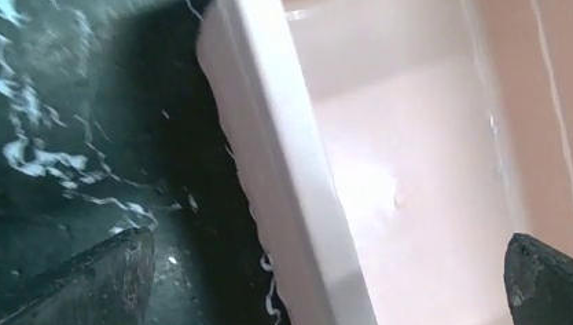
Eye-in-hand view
Prompt: Which one is closer to the lens, the pink tub at pixel 237,14 or point 256,198, in this image?
Response: the pink tub at pixel 237,14

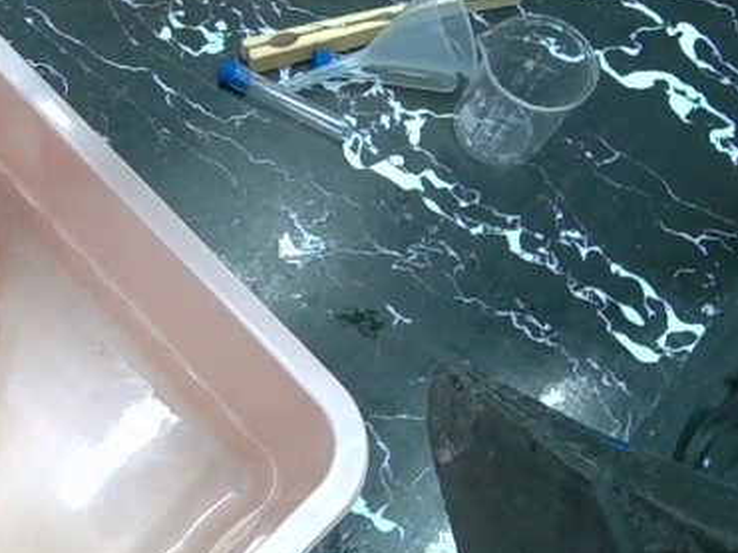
Prompt: Which one is closer to the lens, point 239,4 or point 211,508, in this image?
Response: point 211,508

